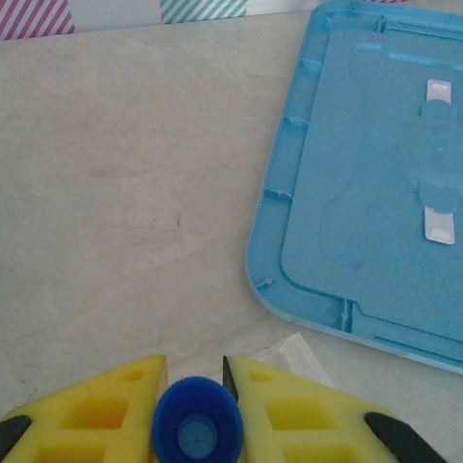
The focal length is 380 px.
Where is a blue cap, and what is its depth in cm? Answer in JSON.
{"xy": [198, 428], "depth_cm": 7.2}
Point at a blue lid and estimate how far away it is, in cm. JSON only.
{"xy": [343, 264], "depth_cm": 24.6}
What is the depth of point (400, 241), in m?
0.253
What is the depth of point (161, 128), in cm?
31.3
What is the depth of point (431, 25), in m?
0.360
